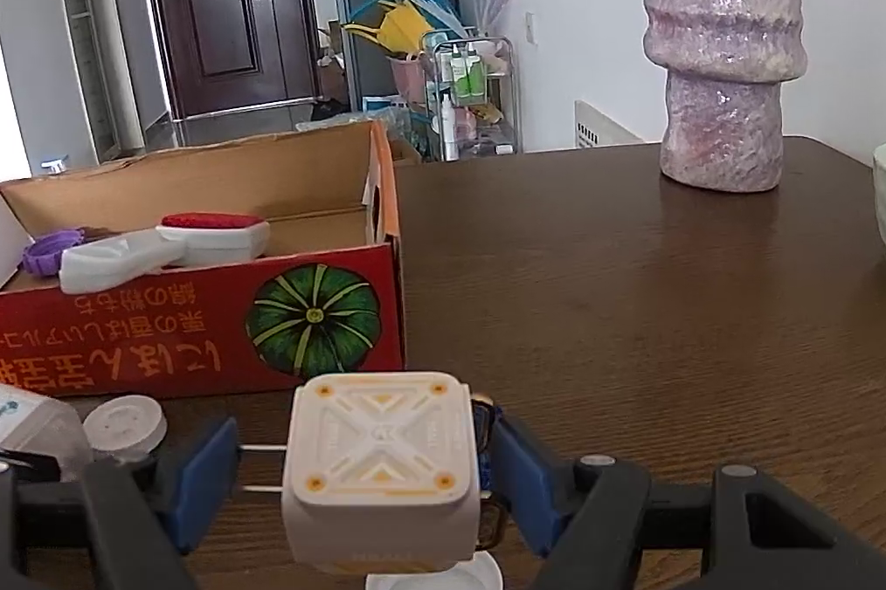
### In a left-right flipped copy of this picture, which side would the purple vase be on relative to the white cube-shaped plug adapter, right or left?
left

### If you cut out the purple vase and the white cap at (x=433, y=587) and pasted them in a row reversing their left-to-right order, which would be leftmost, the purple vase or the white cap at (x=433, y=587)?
the purple vase

